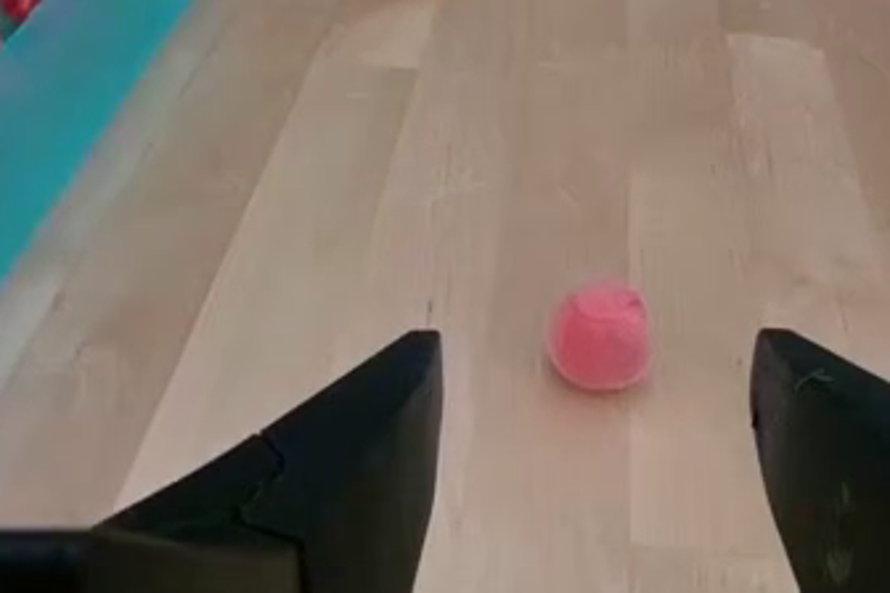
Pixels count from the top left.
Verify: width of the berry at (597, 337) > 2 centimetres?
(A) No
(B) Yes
(B) Yes
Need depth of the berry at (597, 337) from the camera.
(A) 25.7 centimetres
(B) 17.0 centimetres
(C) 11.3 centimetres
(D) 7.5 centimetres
(A) 25.7 centimetres
